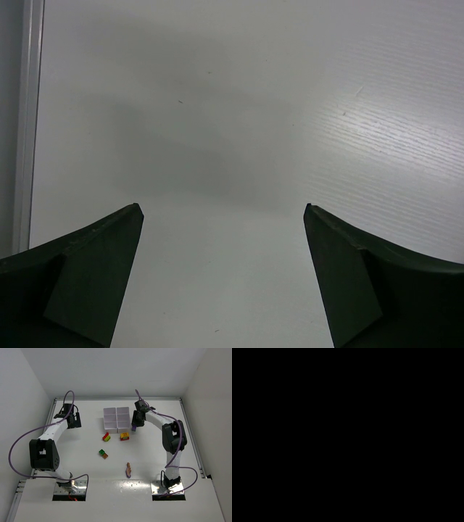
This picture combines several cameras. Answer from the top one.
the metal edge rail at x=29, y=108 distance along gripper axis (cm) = 15
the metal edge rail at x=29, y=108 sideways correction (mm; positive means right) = -198
